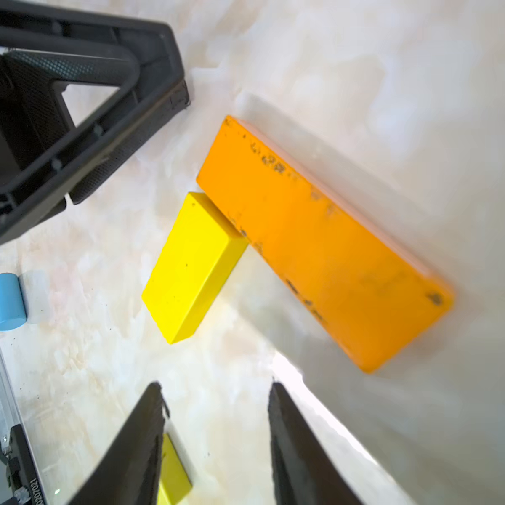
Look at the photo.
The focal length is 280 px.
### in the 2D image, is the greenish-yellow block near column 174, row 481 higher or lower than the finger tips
lower

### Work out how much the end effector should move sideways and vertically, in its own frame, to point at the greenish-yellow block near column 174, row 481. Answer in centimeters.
2.4 left / 7.4 down

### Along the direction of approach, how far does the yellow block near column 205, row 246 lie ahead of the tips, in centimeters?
3.7

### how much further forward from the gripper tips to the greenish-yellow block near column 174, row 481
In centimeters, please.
1.5

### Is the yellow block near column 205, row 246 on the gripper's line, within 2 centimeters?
no

